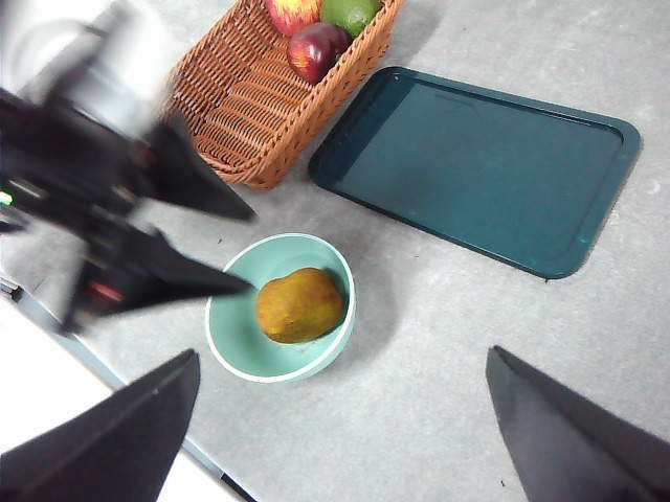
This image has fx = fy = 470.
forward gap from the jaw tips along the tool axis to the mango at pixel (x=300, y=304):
21.7 centimetres
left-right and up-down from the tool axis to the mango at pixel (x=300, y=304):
left by 3.3 centimetres; down by 9.8 centimetres
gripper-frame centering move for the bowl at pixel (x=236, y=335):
left by 8.4 centimetres; down by 12.4 centimetres
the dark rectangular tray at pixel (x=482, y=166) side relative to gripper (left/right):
right
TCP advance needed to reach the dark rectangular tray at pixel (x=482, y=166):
32.0 centimetres
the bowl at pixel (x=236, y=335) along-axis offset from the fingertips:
21.6 centimetres
